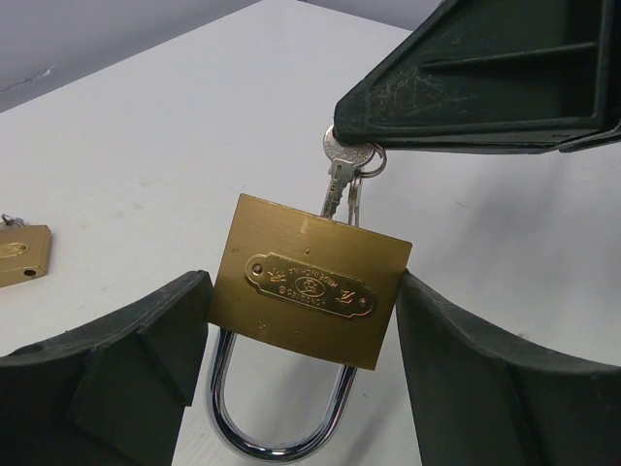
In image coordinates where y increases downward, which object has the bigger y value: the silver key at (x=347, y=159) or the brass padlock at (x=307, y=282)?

The brass padlock

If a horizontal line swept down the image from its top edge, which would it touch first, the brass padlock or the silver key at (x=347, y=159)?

The silver key

